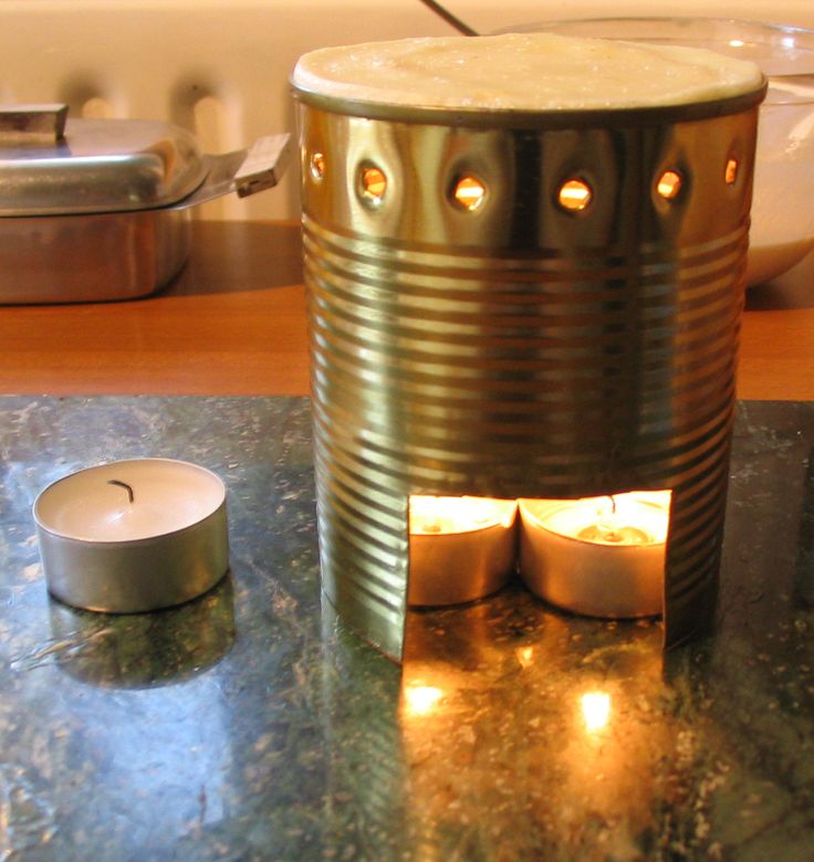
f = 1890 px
How about the aluminum foil cup located at column 133, row 534, does it exceed 18 millimetres across?
yep

Taking depth into account, what's the distance between the aluminum foil cup located at column 133, row 534 and the can rim located at column 531, row 115? Roughly is fine. Write numbers in words.
one hundred thirty-four millimetres

Length of the can rim? Roughly is fine. Write numbers in words.
eighty millimetres

What's the distance to the can rim from the camera position? Roughly is fine. Write numbers in words.
three hundred twenty-four millimetres

Compute the depth of the aluminum foil cup located at column 133, row 534 in camera coordinates. Roughly is fine. Write numbers in words.
four hundred one millimetres

